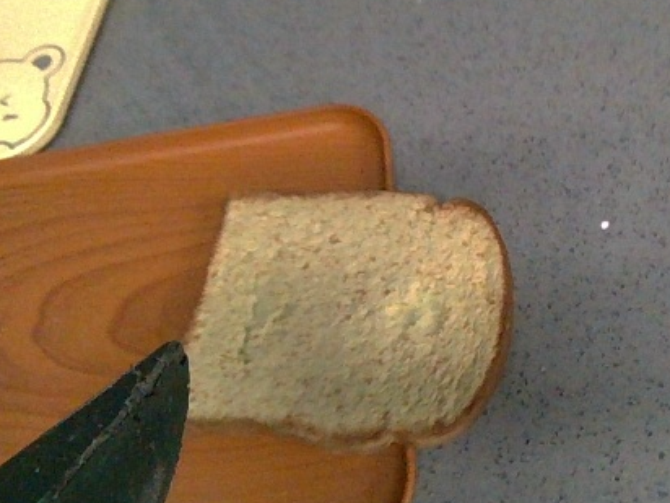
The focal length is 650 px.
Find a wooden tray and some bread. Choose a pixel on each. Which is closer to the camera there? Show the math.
Wooden tray: at (43, 271), depth ~ 33.6 cm
Bread: at (355, 314), depth ~ 26.5 cm
Comparison: 26.5 < 33.6
Closer: bread
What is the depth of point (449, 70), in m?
0.368
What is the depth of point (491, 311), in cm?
25.0
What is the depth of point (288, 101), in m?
0.374
